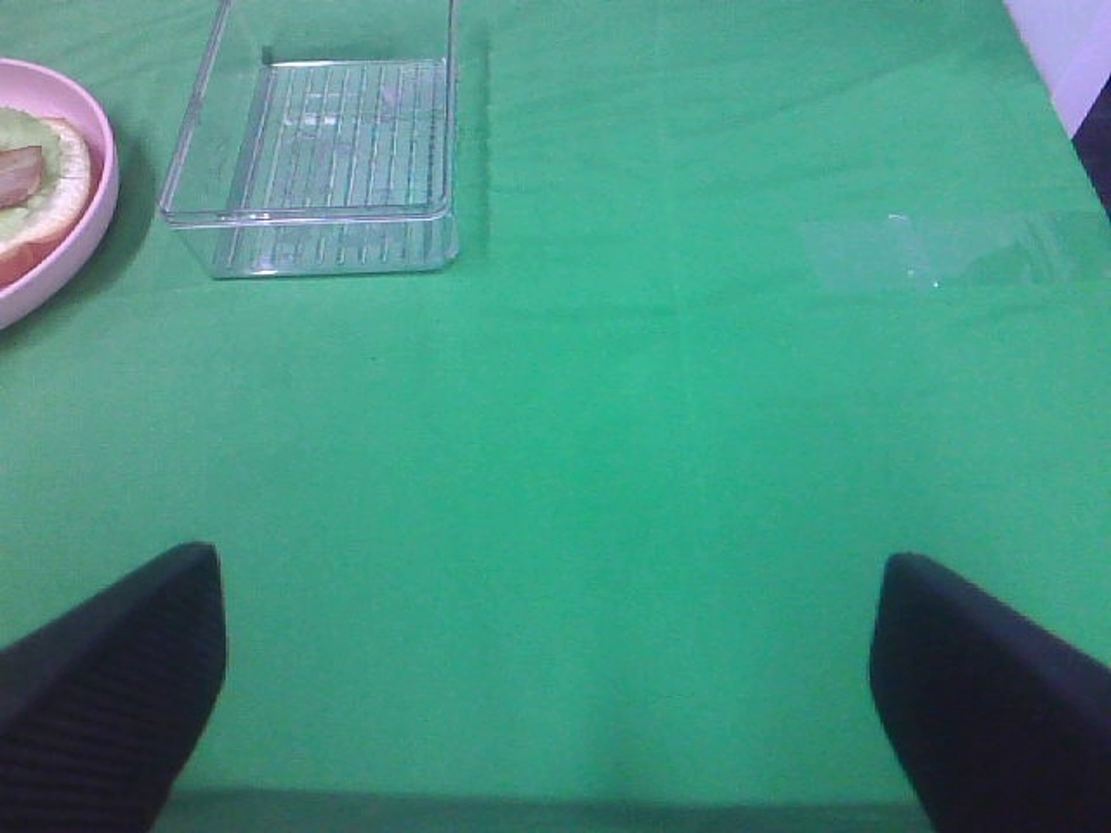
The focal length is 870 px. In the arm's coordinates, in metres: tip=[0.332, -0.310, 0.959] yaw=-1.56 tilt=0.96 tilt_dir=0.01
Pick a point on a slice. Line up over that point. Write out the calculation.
Slice: pixel (37, 224)
Spot straight below the gripper: (538, 832)
Gap right in the image ~ -0.244 m
Gap up in the image ~ 0.262 m
Image right, in the arm's axes = (cos(yaw), sin(yaw)) = (cos(-1.56), sin(-1.56)) = (0.011, -1.000)
Image up, in the arm's axes = (-sin(yaw), cos(yaw)) = (1.000, 0.011)
Move = gap right * image right + gap up * image up = -0.244 * (0.011, -1.000) + 0.262 * (1.000, 0.011) = (0.259, 0.247) m
Target = tip + move = (0.332, -0.310) + (0.259, 0.247) = (0.591, -0.063) m
Length of the move = sqrt(0.259**2 + 0.247**2) = 0.358 m
Lined up before the move (within 0.02 m)? 0.358 >= 0.02, so no
